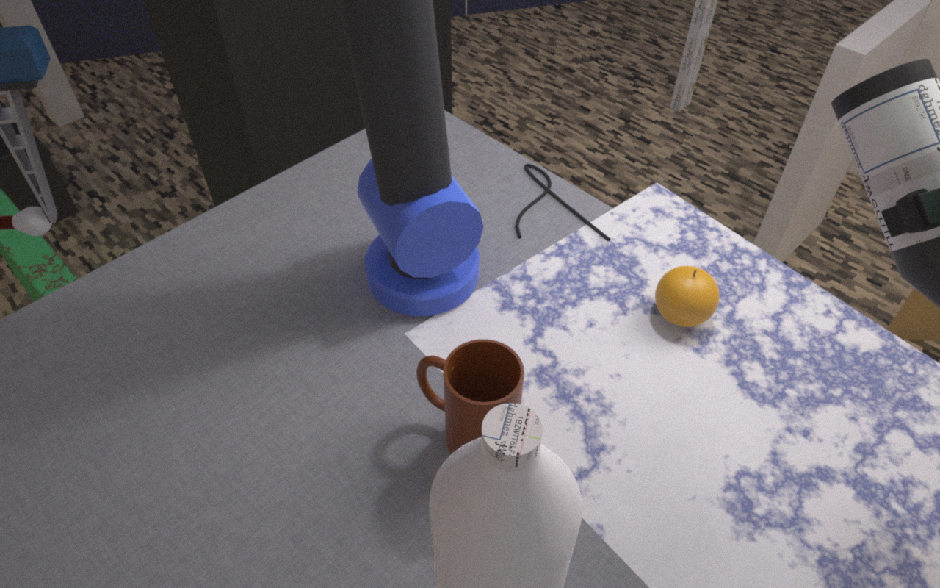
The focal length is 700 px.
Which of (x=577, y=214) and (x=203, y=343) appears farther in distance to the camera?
(x=577, y=214)

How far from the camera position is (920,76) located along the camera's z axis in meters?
0.49

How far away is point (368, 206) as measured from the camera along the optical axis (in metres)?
0.76

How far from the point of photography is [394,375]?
749 millimetres

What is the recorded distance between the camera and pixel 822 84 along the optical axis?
1.69m

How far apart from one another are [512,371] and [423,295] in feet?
0.58

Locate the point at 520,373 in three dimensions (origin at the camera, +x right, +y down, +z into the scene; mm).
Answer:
(44, 69, 617)

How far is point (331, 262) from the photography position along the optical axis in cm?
86.2

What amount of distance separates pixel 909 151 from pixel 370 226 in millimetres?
603

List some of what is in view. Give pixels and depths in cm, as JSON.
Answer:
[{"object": "bottle", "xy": [504, 508], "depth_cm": 36.0}, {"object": "bulb", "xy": [27, 221], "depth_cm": 56.8}]

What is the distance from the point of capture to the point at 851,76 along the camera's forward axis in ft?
5.35

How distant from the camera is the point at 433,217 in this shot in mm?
708

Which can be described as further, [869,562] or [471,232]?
[471,232]

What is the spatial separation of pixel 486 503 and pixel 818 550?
41.4 centimetres

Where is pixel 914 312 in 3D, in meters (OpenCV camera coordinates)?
(1.209, 0.051, 1.911)

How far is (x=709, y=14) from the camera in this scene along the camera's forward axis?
2493 mm

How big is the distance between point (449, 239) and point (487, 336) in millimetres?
122
